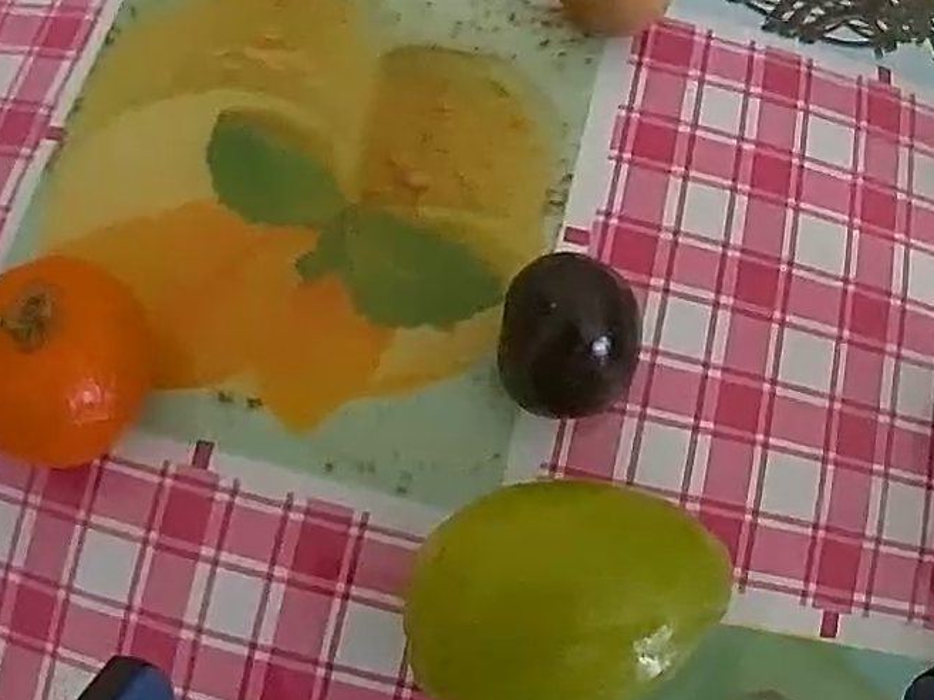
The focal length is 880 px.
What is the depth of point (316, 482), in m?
0.159
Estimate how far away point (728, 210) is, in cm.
18.0
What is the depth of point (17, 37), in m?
0.174
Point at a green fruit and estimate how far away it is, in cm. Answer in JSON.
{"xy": [559, 598], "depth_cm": 12.6}
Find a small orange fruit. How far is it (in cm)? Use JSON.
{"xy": [54, 348], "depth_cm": 12.9}
